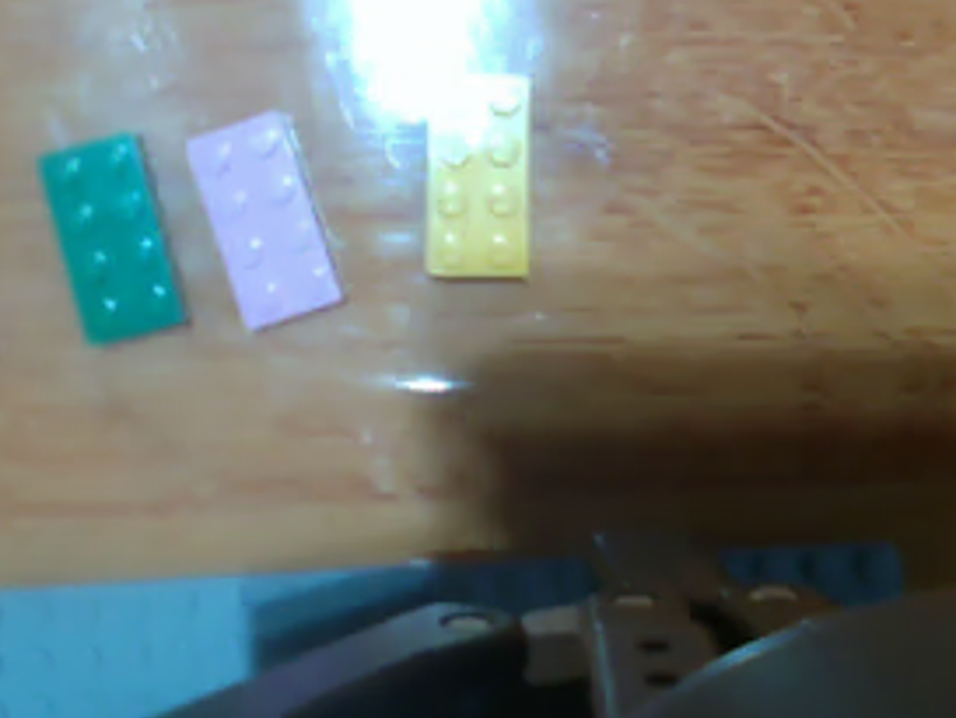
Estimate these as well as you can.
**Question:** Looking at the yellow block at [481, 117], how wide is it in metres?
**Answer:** 0.016

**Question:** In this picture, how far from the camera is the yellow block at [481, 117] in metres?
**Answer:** 0.251

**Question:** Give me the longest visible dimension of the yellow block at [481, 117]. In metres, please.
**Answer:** 0.032

